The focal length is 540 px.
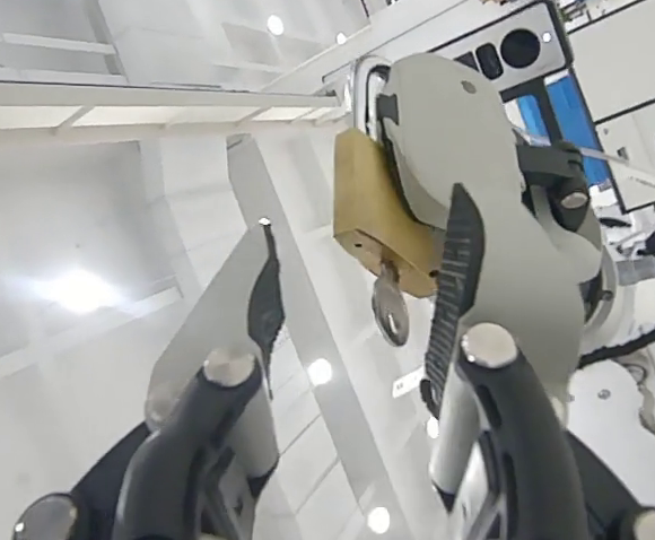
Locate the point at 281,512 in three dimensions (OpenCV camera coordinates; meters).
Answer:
(-0.291, 1.729, 3.998)

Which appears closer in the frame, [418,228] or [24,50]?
[418,228]

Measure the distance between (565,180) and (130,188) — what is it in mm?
3977

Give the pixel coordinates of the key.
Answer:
[390, 311]

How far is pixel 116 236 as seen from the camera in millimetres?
3718

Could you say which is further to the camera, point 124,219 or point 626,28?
point 124,219

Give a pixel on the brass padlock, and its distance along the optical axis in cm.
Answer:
(378,212), 17.2 cm

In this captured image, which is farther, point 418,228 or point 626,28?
point 626,28

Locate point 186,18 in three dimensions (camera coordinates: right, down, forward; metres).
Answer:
(-1.156, -2.147, 4.450)

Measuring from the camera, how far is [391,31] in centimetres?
592.0

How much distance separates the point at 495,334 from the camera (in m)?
0.105

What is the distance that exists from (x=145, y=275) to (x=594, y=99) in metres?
2.973

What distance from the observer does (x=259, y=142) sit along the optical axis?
15.648 feet

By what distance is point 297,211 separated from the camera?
5.088 meters

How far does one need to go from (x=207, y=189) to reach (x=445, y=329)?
423.6 centimetres

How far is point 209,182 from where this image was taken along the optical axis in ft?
13.911

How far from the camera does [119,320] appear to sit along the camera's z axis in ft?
11.580

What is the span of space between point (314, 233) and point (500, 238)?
16.698ft

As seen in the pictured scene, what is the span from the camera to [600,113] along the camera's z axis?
206.5 cm
